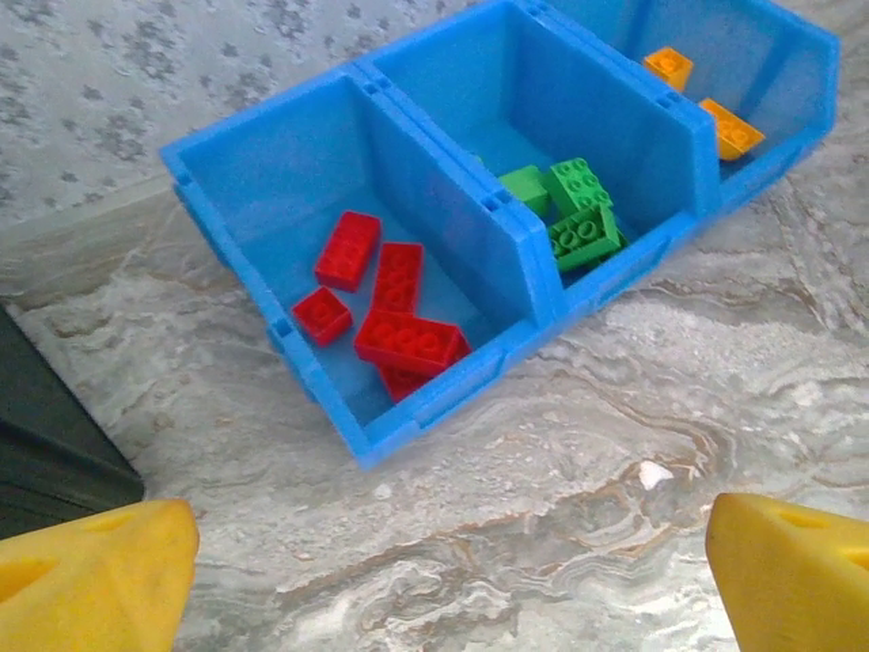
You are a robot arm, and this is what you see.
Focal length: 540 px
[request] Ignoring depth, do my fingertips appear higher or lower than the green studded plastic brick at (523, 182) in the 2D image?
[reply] lower
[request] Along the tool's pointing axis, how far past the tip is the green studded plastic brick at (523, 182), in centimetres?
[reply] 37.1
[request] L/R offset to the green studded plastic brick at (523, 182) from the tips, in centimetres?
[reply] right: 6.1
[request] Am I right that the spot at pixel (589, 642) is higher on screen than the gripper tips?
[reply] no
